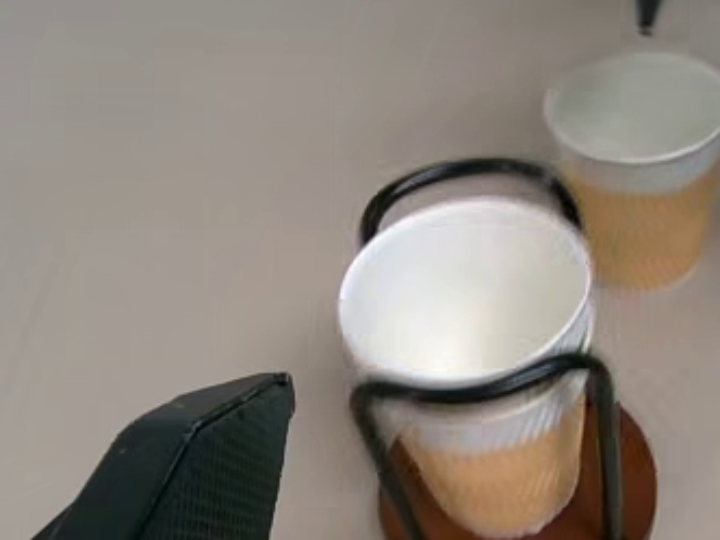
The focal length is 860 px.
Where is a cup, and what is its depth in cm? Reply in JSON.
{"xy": [638, 122], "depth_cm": 35.4}
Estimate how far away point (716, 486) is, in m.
0.316
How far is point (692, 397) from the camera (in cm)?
34.2
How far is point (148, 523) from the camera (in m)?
0.066
